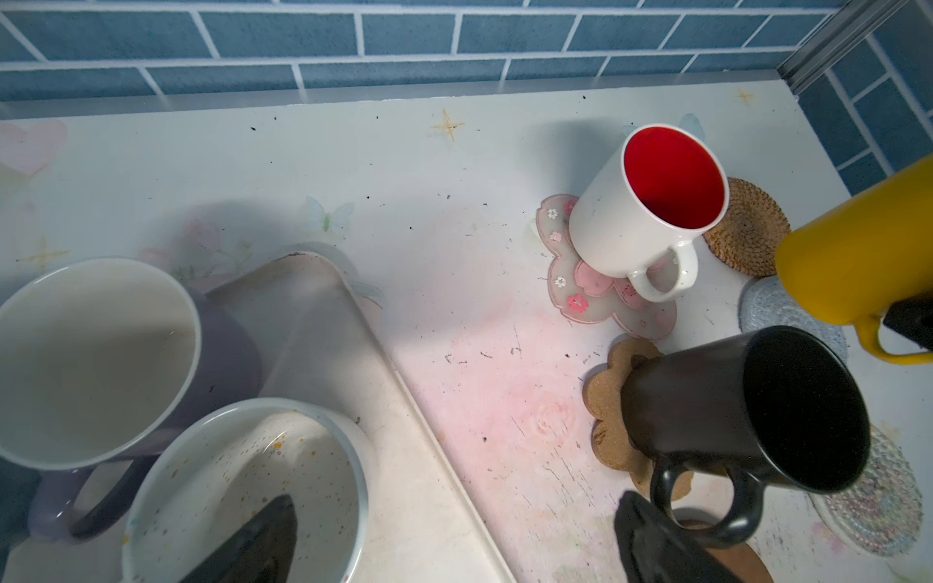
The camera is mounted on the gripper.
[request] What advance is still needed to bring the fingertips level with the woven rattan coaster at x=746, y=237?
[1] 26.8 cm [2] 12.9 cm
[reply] [1]
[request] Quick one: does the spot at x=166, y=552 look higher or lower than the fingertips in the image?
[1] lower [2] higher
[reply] [1]
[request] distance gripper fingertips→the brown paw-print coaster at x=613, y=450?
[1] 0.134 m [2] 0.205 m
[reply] [2]
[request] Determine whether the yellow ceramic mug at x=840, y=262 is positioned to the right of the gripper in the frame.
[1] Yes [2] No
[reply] [1]
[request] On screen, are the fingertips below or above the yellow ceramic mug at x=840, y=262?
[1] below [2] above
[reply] [1]
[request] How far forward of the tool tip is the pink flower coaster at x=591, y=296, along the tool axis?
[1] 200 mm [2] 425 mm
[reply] [1]
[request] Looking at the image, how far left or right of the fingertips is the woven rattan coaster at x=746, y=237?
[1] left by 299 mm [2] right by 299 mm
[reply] [2]
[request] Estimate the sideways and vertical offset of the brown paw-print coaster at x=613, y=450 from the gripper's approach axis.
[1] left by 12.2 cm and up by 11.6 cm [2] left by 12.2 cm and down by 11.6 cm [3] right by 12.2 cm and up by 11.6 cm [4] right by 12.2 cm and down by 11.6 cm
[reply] [4]
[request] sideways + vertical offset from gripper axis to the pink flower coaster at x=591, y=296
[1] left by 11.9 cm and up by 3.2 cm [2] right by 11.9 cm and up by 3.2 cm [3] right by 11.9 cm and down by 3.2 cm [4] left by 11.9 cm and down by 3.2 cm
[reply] [3]
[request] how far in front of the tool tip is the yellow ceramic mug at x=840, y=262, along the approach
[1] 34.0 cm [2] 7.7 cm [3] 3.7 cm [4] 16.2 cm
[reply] [4]
